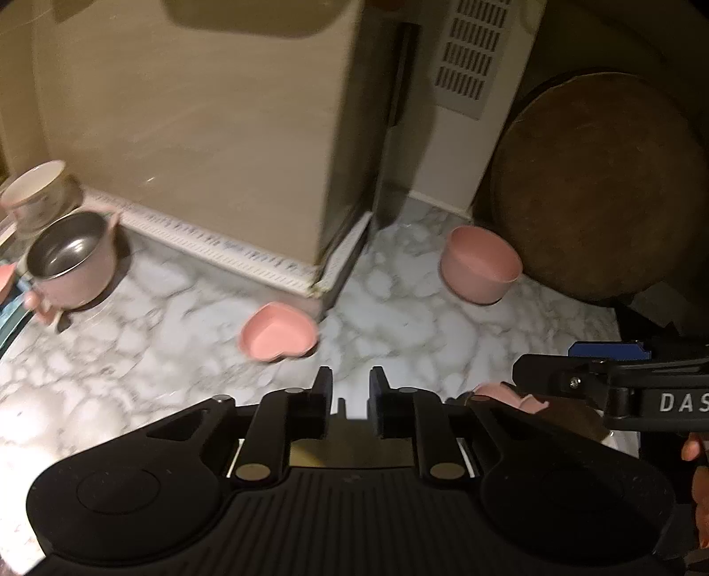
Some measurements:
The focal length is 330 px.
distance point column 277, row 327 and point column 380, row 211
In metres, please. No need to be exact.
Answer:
0.24 metres.
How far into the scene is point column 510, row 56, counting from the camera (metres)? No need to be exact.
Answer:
0.30 metres.
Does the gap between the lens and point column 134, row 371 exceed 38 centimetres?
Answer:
Nope.
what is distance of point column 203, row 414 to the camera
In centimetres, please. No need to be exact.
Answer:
8 centimetres.
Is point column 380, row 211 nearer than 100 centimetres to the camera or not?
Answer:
Yep.
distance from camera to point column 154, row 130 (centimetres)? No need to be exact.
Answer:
26 centimetres.
